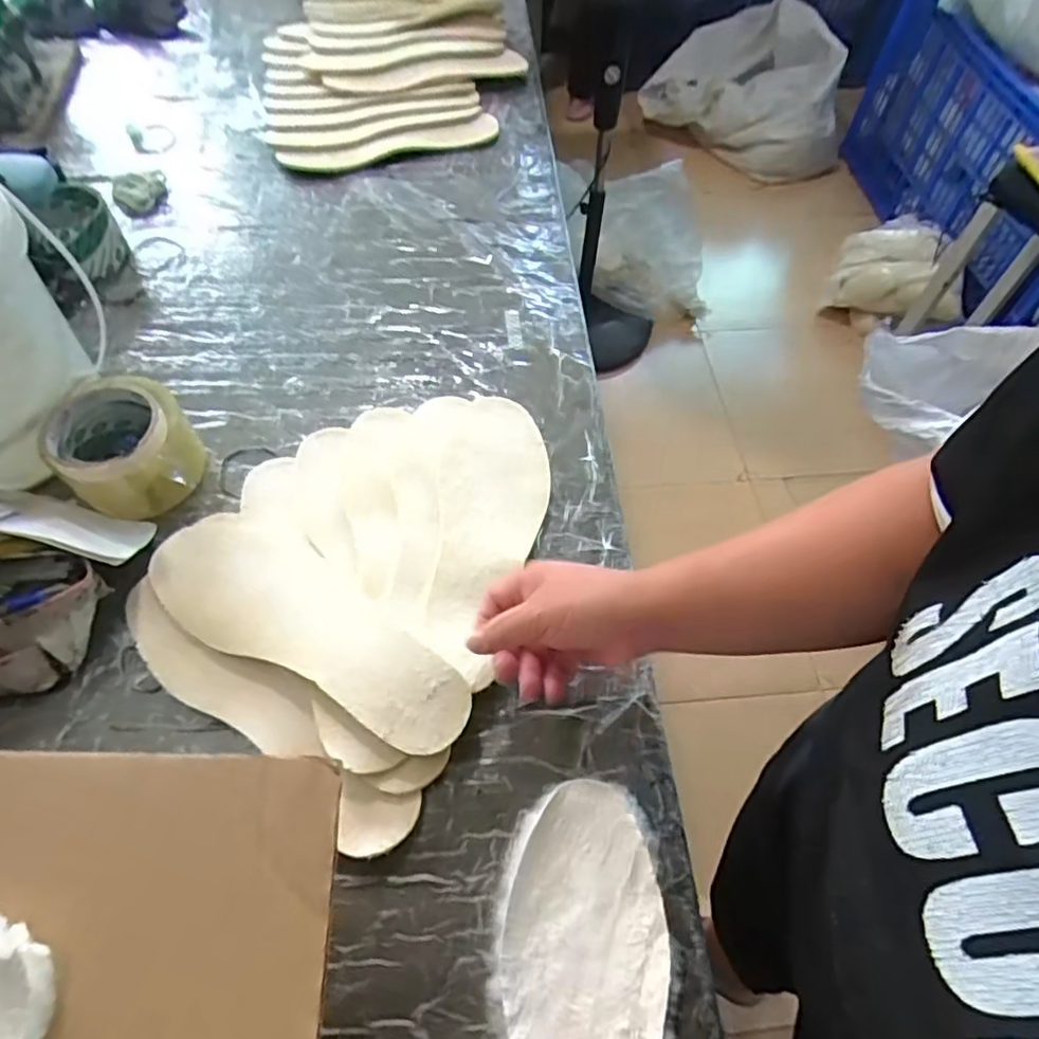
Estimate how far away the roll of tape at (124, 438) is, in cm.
53.3
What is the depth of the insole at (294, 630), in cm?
47.8
